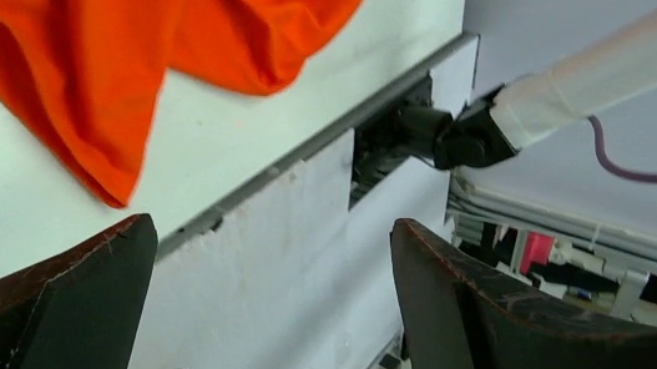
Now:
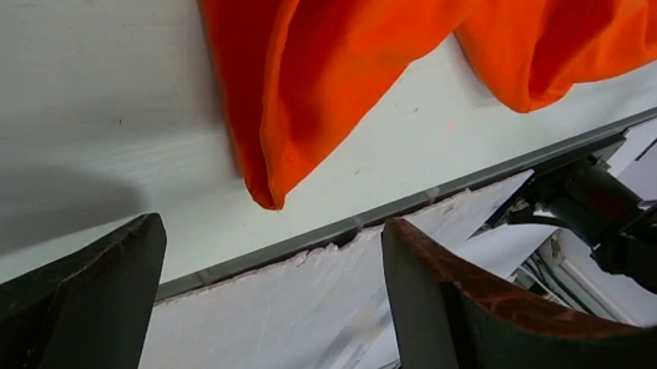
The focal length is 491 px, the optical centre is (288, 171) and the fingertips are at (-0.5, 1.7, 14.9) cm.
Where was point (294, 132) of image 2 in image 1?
[106, 160]
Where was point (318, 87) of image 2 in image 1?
[98, 131]
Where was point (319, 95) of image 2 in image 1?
[102, 135]
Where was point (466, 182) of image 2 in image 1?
[297, 155]
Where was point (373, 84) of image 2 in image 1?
[136, 118]
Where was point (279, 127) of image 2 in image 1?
[96, 160]
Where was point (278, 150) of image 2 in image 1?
[104, 172]
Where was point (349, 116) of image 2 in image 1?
[135, 140]
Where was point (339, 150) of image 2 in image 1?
[150, 162]
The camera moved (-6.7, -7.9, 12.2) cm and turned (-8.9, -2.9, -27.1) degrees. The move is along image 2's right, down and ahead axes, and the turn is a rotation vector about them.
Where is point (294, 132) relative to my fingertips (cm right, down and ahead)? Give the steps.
Same point in image 1: (106, 160)
Lens distortion: small
Without the rotation = (106, 160) rotated by (8.9, 2.9, 27.1) degrees = (171, 9)
Parallax in x = 171 − 294 = -123 px
Pixels from centre = 171 − 288 = -117 px
Depth = (focal length × move right − pixels from centre × move ahead) ÷ parallax = (491 × (-6.7) − (-117) × 12.2) ÷ (-123) = (-3289.7 − (-1427.4)) ÷ (-123) = -1862.3 ÷ (-123) = 15.1 cm
Right of the camera = (x − centre x) × depth ÷ focal length = (294 − 288) × 15.1 ÷ 491 = 0.2 cm
Down from the camera = (y − centre y) × depth ÷ focal length = (132 − 171) × 15.1 ÷ 491 = -1.2 cm
Offset = (right, down, depth) − fingertips = (0.2, -1.2, 15.1) − (-0.5, 1.7, 14.9) = (0.7, -2.9, 0.2) cm
Is that point where the fingertips would close? no
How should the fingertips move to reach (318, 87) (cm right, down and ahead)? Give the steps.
Same point in image 1: (98, 131)
Lens distortion: small
Without the rotation = (98, 131) rotated by (8.9, 2.9, 27.1) degrees = (176, -23)
Parallax in x = 176 − 318 = -142 px
Pixels from centre = 176 − 288 = -112 px
Depth = (focal length × move right − pixels from centre × move ahead) ÷ parallax = (491 × (-6.7) − (-112) × 12.2) ÷ (-142) = (-3289.7 − (-1366.4)) ÷ (-142) = -1923.3 ÷ (-142) = 13.5 cm
Right of the camera = (x − centre x) × depth ÷ focal length = (318 − 288) × 13.5 ÷ 491 = 0.8 cm
Down from the camera = (y − centre y) × depth ÷ focal length = (87 − 171) × 13.5 ÷ 491 = -2.3 cm
Offset = (right, down, depth) − fingertips = (0.8, -2.3, 13.5) − (-0.5, 1.7, 14.9) = (1.3, -4.0, -1.4) cm
Is that point where the fingertips would close? no
